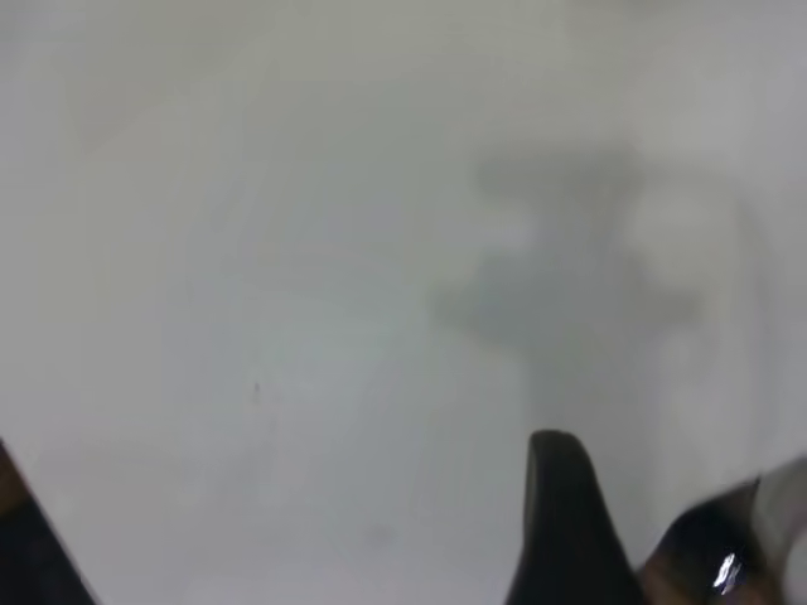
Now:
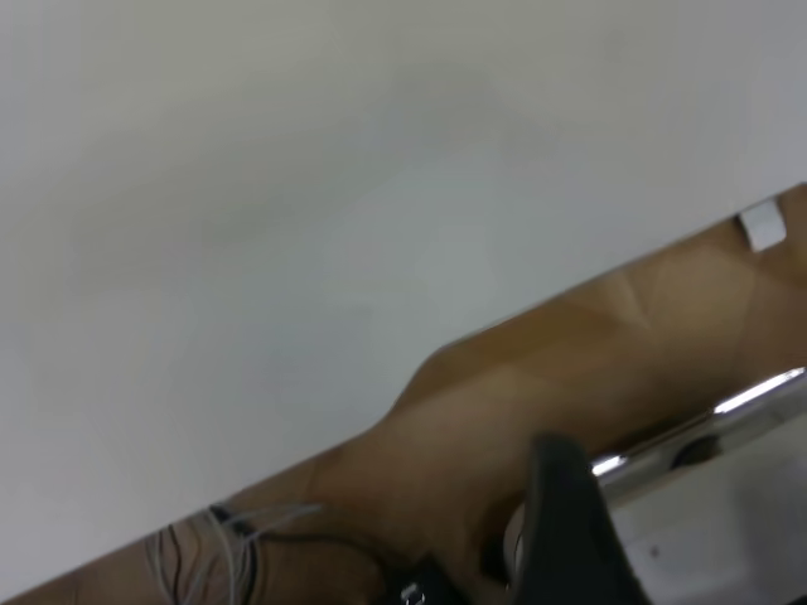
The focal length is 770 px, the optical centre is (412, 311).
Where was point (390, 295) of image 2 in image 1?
[642, 457]
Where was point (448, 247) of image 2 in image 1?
[693, 413]
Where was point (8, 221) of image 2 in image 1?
[323, 414]
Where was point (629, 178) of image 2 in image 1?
out of view
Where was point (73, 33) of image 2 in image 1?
[341, 253]
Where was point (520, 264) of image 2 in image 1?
[765, 424]
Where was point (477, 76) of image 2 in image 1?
[710, 248]
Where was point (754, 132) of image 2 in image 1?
out of view
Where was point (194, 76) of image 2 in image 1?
[446, 279]
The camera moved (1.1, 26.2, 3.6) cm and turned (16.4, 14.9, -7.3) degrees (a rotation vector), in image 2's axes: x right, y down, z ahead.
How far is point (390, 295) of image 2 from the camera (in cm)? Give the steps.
Same point in image 1: (642, 457)
Lens distortion: small
With the camera's turn undone = (642, 457) rotated by (-16.4, -14.9, 7.3) degrees = (411, 713)
Shift in y = 713 − 295 = 418 px
Pixels from centre = 713 − 311 = 402 px
Depth = (focal length × move down − pixels from centre × move ahead) / shift = (770 × 26.2 − 402 × 3.6) / 418 = (20174 − 1447.2) / 418 = 18726.8 / 418 = 44.8 cm
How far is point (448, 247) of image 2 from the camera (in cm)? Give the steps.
Same point in image 1: (693, 413)
Lens distortion: small
With the camera's turn undone = (693, 413) rotated by (-16.4, -14.9, 7.3) degrees = (465, 665)
Shift in y = 665 − 247 = 418 px
Pixels from centre = 665 − 311 = 354 px
Depth = (focal length × move down − pixels from centre × move ahead) / shift = (770 × 26.2 − 354 × 3.6) / 418 = (20174 − 1274.4) / 418 = 18899.6 / 418 = 45.2 cm
